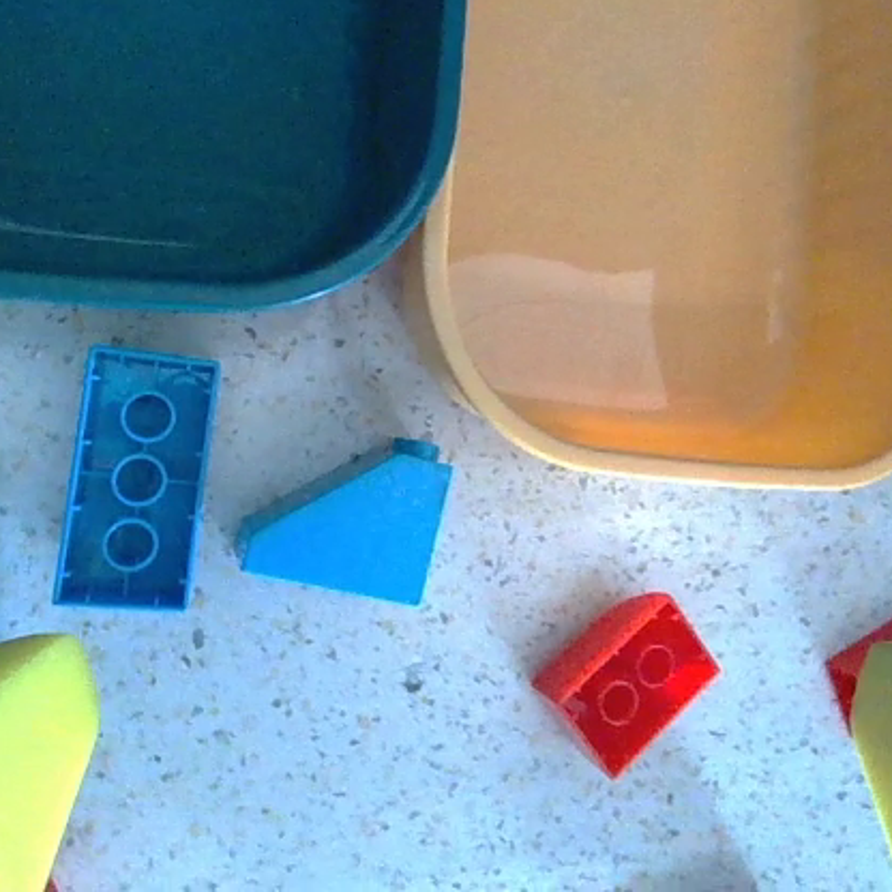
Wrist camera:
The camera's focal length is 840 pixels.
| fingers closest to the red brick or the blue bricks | the blue bricks |
